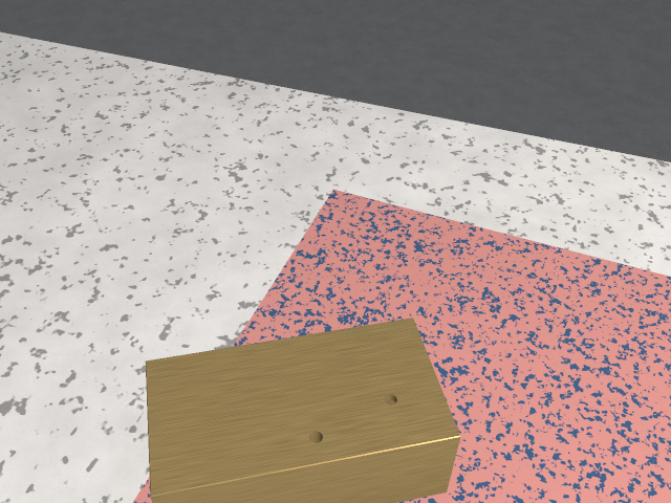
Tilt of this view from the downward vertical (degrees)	47
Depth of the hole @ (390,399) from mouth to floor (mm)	5
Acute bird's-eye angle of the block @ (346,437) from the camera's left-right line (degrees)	13
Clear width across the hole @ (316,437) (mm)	7
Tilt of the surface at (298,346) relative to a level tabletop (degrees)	0
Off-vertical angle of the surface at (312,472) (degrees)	0
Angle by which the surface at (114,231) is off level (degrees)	0
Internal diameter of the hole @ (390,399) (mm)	7
